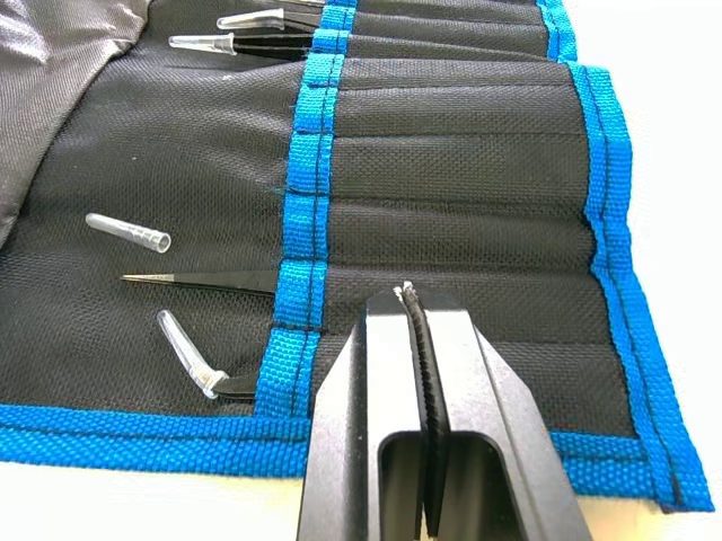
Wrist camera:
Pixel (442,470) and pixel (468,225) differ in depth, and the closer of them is pixel (442,470).
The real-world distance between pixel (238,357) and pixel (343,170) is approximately 5.7 centimeters.
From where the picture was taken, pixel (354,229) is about 11.9 centimeters away.
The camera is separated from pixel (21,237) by 12.7 centimeters.
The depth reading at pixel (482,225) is 11.8 centimeters.
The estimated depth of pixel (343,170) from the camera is 12.3 centimeters.
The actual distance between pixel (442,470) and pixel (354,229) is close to 7.0 centimeters.
